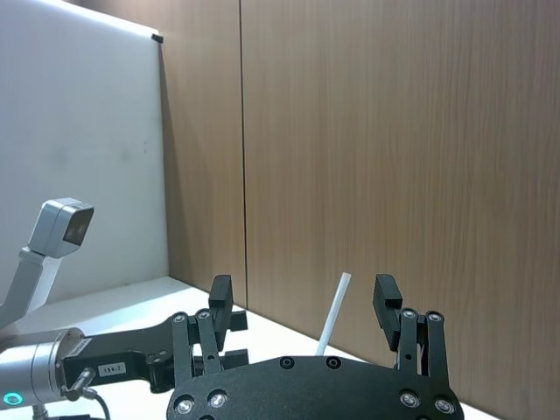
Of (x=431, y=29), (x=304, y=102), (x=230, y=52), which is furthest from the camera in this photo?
(x=230, y=52)

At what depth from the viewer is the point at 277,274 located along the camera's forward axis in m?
0.682

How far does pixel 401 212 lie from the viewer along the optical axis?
48.4 centimetres

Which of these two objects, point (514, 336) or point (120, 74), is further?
point (120, 74)

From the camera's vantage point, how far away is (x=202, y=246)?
871mm

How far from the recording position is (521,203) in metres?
0.379

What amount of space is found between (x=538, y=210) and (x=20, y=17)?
95.5 centimetres

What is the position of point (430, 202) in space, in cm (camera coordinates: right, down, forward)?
(19.6, -1.0, 45.3)

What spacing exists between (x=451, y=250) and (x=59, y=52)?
868 millimetres

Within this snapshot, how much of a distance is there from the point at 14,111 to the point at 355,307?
76.7 cm

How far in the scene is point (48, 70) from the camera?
0.733m

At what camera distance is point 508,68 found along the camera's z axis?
0.375 metres

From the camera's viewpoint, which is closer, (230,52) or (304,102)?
(304,102)

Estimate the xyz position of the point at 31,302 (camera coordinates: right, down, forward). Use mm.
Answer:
(-201, 74, 273)

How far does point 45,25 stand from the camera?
725mm

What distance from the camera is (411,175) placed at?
467 millimetres

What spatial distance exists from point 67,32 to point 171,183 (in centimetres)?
41.3

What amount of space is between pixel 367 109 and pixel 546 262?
293 millimetres

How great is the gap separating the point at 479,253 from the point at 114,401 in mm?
513

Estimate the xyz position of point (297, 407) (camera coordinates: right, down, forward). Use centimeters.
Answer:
(0.5, 5.8, 10.1)

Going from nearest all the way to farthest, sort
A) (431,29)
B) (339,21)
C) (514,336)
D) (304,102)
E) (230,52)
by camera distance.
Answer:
(514,336)
(431,29)
(339,21)
(304,102)
(230,52)

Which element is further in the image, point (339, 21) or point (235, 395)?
point (339, 21)

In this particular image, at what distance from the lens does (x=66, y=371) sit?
0.274 m
